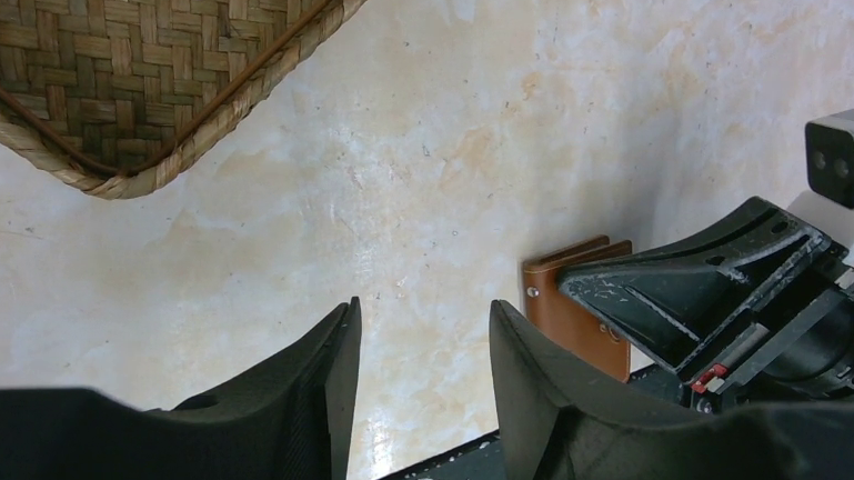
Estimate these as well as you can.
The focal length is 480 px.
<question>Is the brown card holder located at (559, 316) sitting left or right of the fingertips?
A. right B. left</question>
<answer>A.</answer>
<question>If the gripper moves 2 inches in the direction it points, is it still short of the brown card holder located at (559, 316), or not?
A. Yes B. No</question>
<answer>A.</answer>
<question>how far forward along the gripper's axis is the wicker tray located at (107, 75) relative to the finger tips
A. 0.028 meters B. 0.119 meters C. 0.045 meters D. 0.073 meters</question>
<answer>D.</answer>
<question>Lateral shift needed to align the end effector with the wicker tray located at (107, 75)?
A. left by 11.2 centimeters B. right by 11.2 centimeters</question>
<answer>A.</answer>
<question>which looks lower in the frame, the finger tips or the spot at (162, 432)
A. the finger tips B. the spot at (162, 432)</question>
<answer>B.</answer>
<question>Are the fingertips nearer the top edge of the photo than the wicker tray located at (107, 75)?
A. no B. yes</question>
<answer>A.</answer>
